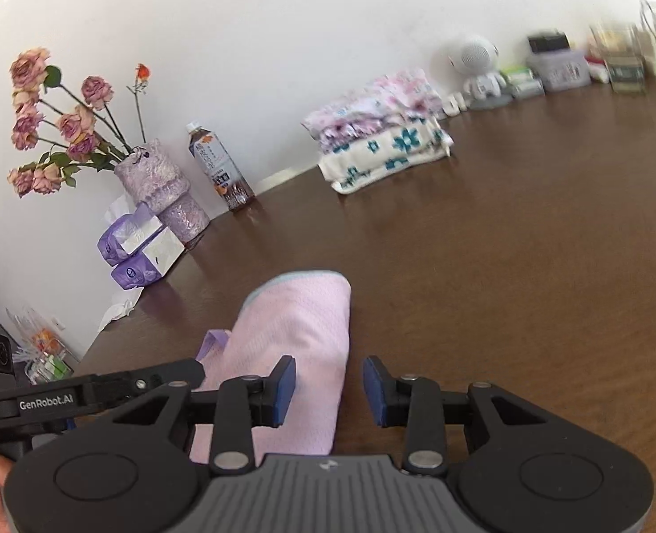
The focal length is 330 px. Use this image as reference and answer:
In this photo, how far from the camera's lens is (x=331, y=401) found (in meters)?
0.160

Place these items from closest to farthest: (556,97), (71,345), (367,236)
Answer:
(367,236) < (556,97) < (71,345)

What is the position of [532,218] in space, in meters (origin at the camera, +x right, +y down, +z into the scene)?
(0.154, -0.038, 0.215)

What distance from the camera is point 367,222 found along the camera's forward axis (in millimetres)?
339

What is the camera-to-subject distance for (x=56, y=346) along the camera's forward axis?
1354 mm

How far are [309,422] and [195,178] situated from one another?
2.248 feet

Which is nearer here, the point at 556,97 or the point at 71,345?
the point at 556,97

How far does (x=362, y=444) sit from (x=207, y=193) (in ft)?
2.256

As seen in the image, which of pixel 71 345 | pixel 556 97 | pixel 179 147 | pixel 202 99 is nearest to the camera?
pixel 556 97

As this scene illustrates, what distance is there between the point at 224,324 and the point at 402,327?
7.58 inches

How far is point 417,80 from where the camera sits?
371mm

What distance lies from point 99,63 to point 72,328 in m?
1.305

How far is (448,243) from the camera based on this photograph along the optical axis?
24.5cm

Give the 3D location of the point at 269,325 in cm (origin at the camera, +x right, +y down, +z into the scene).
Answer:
(-3.4, 3.4, 19.2)

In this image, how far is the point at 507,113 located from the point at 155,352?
0.585m

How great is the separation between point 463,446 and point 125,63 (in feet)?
2.846

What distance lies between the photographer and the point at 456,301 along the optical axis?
0.641 ft

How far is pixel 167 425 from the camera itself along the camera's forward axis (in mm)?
63

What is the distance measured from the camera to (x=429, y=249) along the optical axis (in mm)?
251

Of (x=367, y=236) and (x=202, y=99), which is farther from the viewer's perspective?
(x=202, y=99)

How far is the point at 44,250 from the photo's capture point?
3.211 feet

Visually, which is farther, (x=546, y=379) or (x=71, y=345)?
(x=71, y=345)

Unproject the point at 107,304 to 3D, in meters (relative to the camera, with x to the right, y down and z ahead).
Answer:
(-0.856, 0.137, 1.080)
